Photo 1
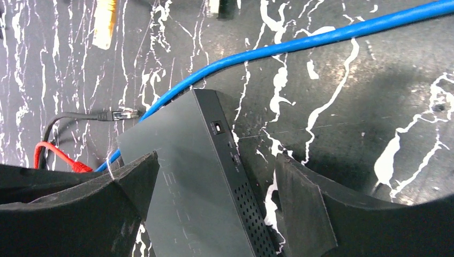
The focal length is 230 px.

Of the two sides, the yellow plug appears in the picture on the left.
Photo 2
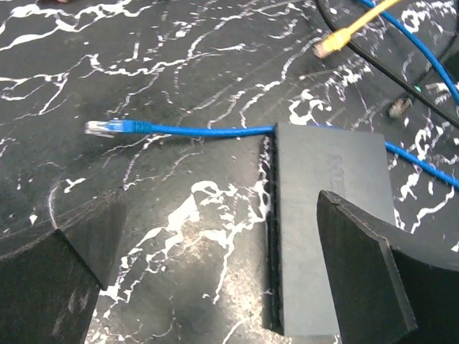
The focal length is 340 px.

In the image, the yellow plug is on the right.
